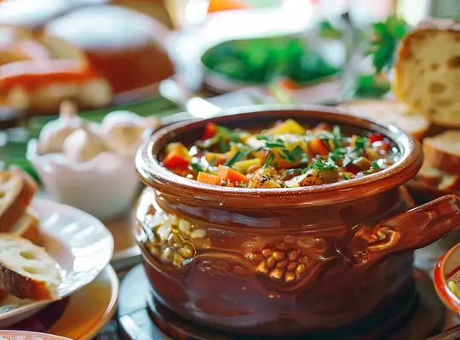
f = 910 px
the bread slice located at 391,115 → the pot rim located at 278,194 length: 0.348 m.
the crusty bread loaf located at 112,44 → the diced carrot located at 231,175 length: 0.559 m.
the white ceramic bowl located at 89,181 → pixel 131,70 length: 0.365 m.
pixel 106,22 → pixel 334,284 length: 0.704 m.
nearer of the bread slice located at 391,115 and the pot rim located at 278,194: The pot rim.
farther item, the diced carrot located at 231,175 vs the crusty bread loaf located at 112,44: The crusty bread loaf.
